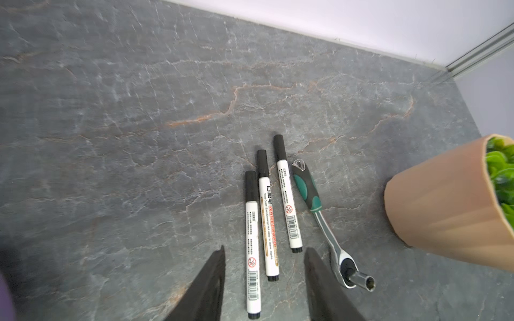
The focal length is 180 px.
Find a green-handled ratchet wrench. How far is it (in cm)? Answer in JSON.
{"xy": [350, 278], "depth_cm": 20.7}
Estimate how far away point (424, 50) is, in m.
0.465
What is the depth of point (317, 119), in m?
0.292
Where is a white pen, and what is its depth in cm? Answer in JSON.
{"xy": [290, 211], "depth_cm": 21.6}
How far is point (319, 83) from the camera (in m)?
0.319
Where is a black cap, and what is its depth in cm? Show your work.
Position in the image: (263, 169)
Edges: (260, 149), (264, 176)
Apparent size = sqrt((264 - 260)^2 + (176 - 149)^2) = 27 px
Real size ≈ 3.3 cm
Depth = focal length * real size / apparent size = 180 * 3.3 / 27 = 22.0 cm
